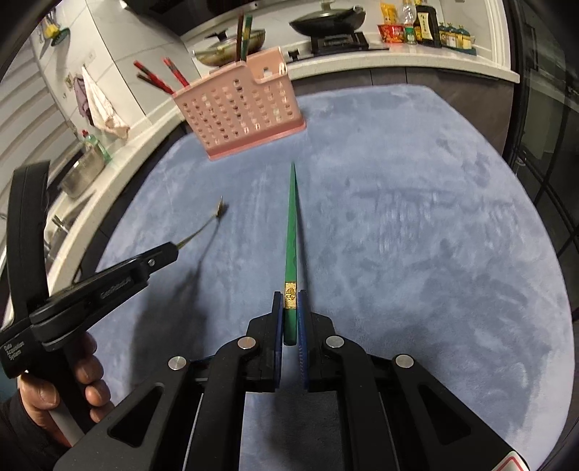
Q1. Measure how much further back the surface at x=246, y=240 is relative to the surface at x=194, y=355.
[A] 3.5 centimetres
[B] 2.0 centimetres
[C] 6.0 centimetres
A1. C

Q2. is the surface at x=369, y=341 behind the surface at x=318, y=89 depth-wise
[A] No
[B] Yes
A2. A

Q3. please estimate depth for the surface at x=160, y=91
[A] 32.9 centimetres
[B] 145.3 centimetres
[C] 15.7 centimetres
[D] 69.1 centimetres
A3. D

Q4. What distance is the surface at x=242, y=273 from the camera at?
[A] 20.7 centimetres
[B] 42.5 centimetres
[C] 87.2 centimetres
A4. A

Q5. Kindly provide the distance between the surface at x=369, y=341 and the surface at x=242, y=273.
[A] 8.4 centimetres
[B] 12.8 centimetres
A5. B

Q6. What's the z-distance of the surface at x=121, y=342 from the camera?
[A] 41.4 centimetres
[B] 20.2 centimetres
[C] 174.6 centimetres
[D] 85.1 centimetres
A6. B

Q7. Tell me the distance between the surface at x=194, y=355 and the surface at x=318, y=89.
[A] 44.3 centimetres
[B] 73.4 centimetres
A7. B

